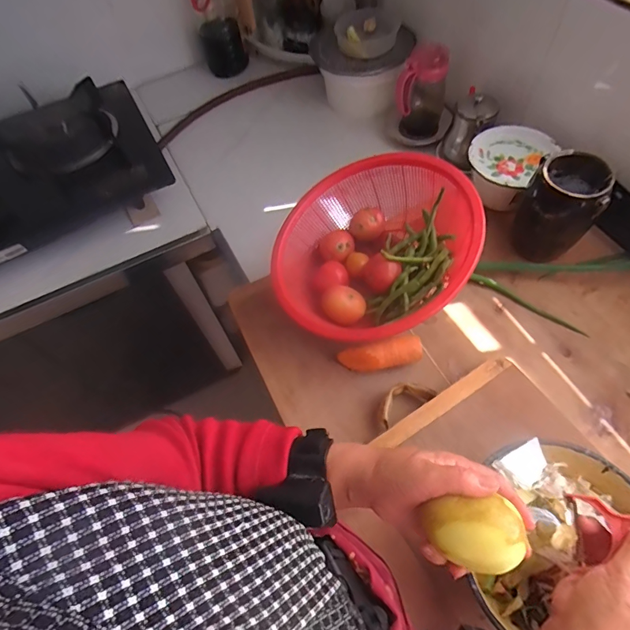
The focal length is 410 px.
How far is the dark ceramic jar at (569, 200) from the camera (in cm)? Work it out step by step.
Edge pixels: (590, 153), (528, 261)
Physical size ≈ 18.9 cm
Size in the image = sqrt((590 - 528)^2 + (261 - 153)^2) = 125 px
Depth = focal length * physical size / size in the image = 410 * 18.9 / 125 = 62.0 cm
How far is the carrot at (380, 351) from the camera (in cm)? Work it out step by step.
Edge pixels: (341, 365), (422, 344)
Physical size ≈ 12.5 cm
Size in the image = sqrt((422 - 341)^2 + (365 - 344)^2) = 84 px
Depth = focal length * physical size / size in the image = 410 * 12.5 / 84 = 61.0 cm
